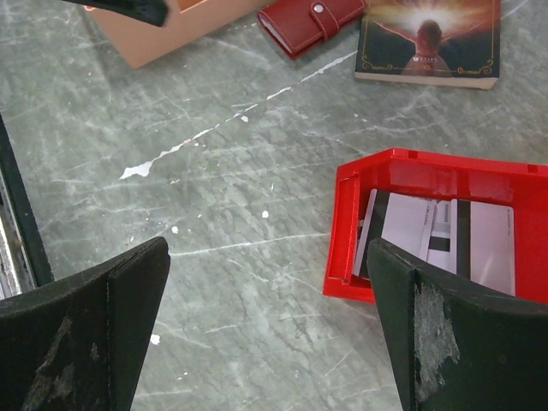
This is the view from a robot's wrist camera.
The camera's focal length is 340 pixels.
Looking down the gripper's axis, the fingertips are behind the card holder seen at (300,25) by 31cm.
Aligning the TCP with the card holder seen at (300,25) requires a shift to the right.
